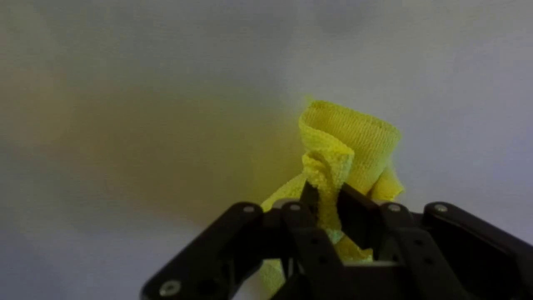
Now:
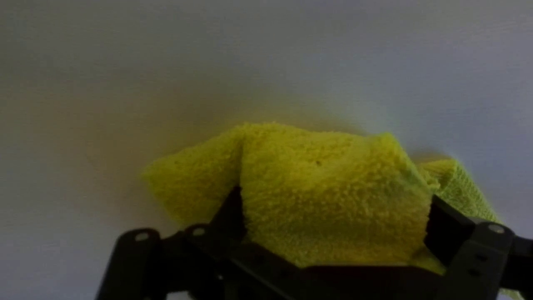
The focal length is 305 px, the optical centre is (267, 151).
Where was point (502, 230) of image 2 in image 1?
on the gripper
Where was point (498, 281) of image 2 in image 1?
on the gripper
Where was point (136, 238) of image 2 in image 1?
on the gripper
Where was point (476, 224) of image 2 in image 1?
on the gripper
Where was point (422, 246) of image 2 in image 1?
moved
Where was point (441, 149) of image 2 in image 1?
hidden
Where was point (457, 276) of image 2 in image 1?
on the gripper
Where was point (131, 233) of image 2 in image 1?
on the gripper
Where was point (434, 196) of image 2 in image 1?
on the gripper
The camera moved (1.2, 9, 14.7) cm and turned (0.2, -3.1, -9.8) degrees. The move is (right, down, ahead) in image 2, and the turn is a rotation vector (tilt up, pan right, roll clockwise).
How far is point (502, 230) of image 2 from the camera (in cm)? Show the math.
Same point in image 1: it moves with the camera, so can't triangulate
Depth ≈ 11.5 cm
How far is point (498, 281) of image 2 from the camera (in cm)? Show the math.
Same point in image 1: it moves with the camera, so can't triangulate
Depth ≈ 8.2 cm
